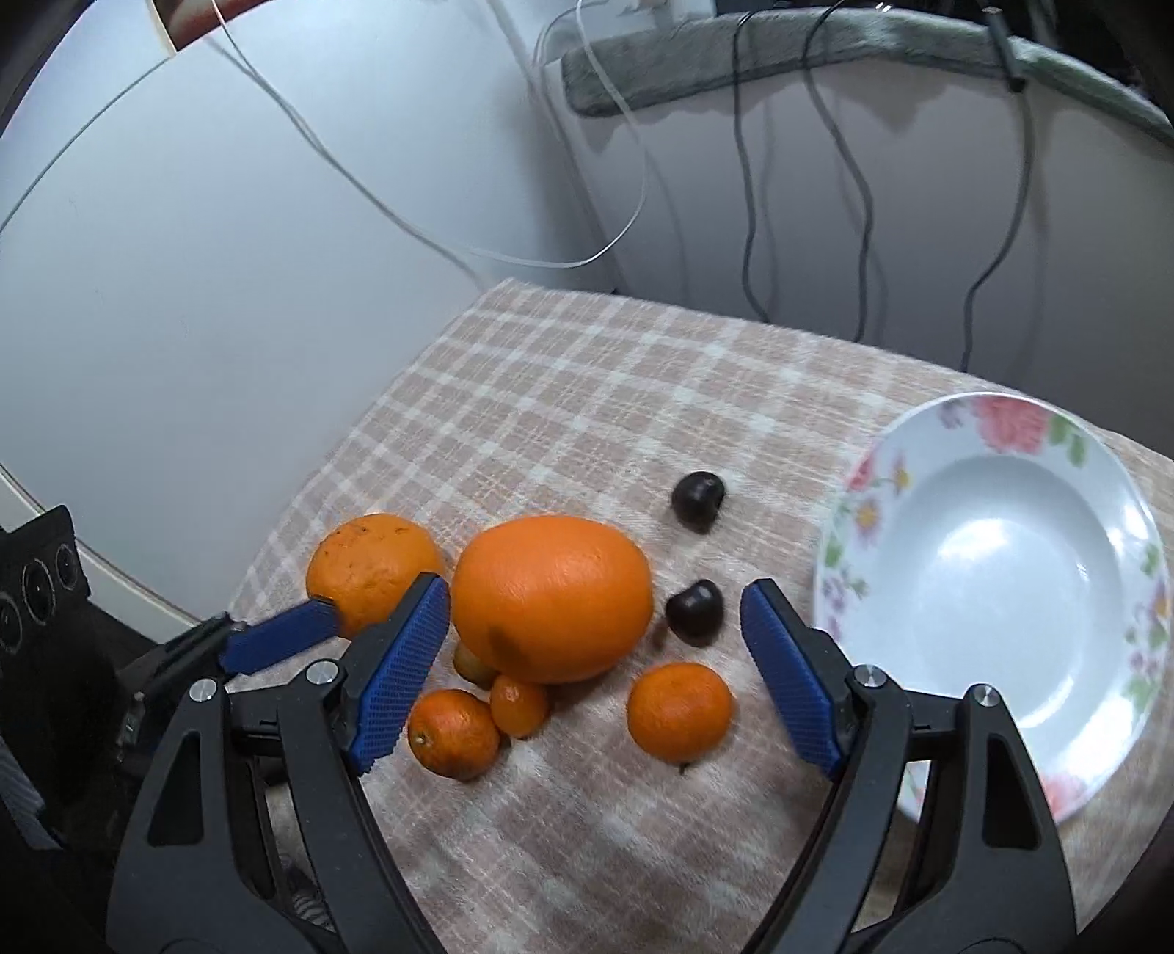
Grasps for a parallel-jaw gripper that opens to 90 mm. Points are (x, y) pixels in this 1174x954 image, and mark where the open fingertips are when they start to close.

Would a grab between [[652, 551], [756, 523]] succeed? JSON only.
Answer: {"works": false, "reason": "slips"}

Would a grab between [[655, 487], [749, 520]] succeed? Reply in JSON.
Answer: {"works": true}

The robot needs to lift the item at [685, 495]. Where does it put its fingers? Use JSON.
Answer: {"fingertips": [[650, 519], [749, 490]]}

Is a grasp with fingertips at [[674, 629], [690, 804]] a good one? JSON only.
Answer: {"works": false, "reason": "blocked"}

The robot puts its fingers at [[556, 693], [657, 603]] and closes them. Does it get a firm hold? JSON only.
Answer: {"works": false, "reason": "misses"}

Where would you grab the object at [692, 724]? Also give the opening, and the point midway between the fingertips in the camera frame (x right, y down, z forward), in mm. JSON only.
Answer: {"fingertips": [[641, 779], [725, 648]], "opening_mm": 59, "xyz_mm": [34, 91, 144]}

